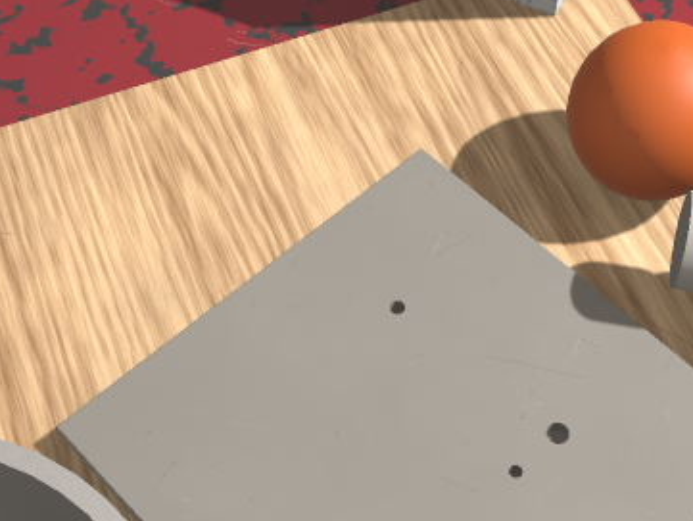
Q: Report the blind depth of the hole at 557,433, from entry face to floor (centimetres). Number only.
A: 0.5
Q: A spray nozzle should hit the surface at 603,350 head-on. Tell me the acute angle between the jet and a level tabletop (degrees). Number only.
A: 90
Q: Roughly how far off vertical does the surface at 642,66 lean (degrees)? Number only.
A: 68
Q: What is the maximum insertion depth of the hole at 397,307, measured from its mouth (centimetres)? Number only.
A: 0.5
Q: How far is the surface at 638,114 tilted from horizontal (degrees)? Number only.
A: 48
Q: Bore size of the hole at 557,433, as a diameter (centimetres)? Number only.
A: 0.7
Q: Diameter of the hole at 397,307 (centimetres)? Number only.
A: 0.5
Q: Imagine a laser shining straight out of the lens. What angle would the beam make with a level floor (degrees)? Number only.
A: 56
